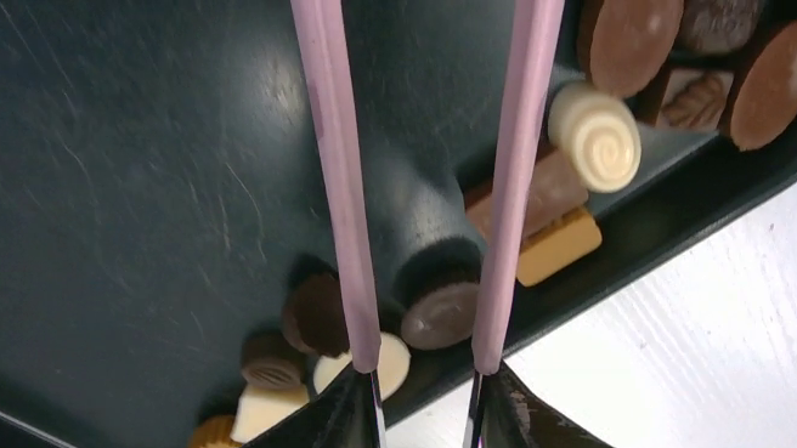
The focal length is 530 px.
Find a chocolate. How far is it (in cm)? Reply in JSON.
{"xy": [628, 27], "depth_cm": 14.0}
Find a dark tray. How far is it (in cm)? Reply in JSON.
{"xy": [120, 224], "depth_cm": 17.3}
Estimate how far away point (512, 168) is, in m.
0.091
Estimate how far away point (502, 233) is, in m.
0.098
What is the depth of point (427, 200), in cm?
18.1
